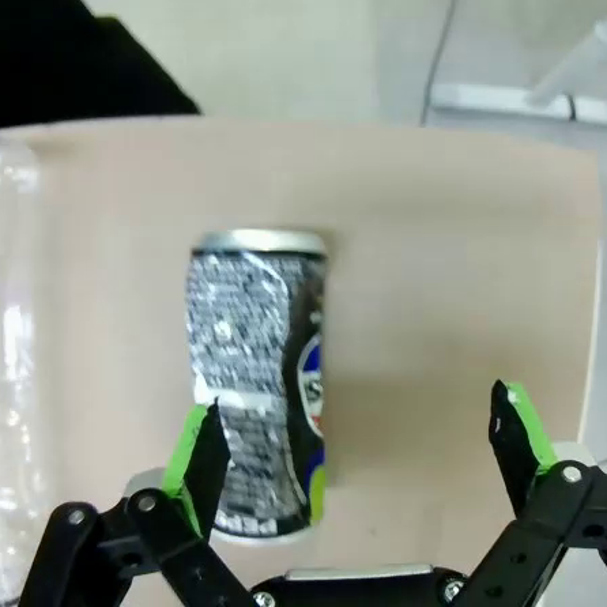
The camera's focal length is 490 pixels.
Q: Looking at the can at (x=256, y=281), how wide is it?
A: Around 4.8 cm.
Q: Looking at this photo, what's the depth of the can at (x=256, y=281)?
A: Around 15.7 cm.
